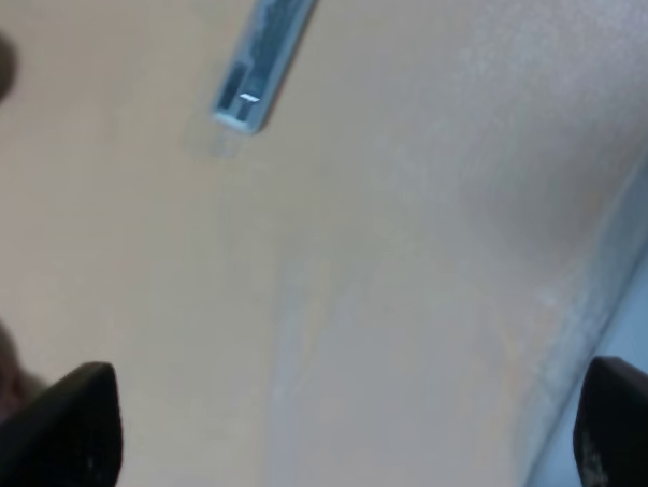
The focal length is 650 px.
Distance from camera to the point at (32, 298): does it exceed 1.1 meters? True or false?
False
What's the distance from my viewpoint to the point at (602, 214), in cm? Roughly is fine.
42 centimeters
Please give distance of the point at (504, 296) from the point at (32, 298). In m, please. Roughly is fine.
0.32 meters
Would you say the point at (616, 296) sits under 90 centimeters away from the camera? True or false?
True
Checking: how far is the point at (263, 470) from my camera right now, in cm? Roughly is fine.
41 centimeters
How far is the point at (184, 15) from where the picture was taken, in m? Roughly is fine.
0.48 meters
